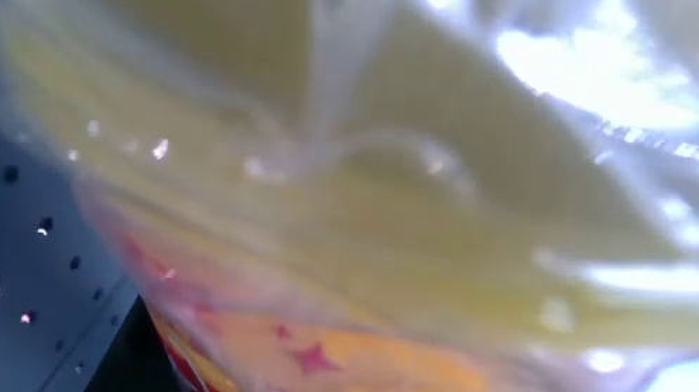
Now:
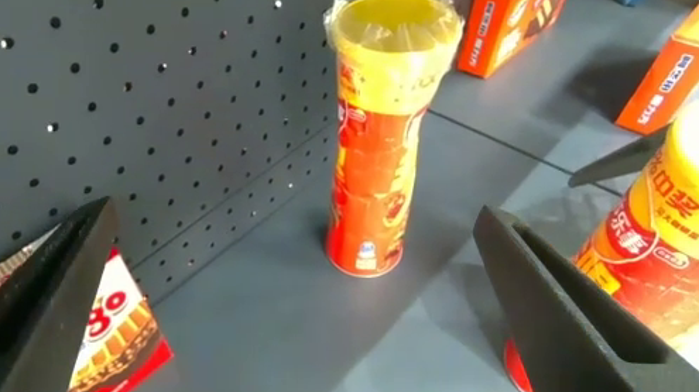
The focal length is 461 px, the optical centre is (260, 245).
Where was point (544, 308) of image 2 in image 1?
on the gripper
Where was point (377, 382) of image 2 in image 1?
out of view
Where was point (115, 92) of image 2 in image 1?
out of view
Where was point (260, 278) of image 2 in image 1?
out of view
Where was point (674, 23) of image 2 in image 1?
out of view
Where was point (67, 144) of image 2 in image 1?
out of view
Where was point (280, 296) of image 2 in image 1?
out of view
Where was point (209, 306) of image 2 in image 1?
out of view
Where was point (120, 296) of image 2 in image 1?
out of view
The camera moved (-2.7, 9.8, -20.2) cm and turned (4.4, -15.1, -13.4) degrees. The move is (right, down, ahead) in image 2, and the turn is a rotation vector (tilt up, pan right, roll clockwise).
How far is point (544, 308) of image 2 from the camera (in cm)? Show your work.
Match in image 1: it moves with the camera, so can't triangulate
Depth ≈ 8.9 cm
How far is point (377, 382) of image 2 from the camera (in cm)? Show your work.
Match in image 1: out of view, so can't triangulate
Depth ≈ 33.3 cm
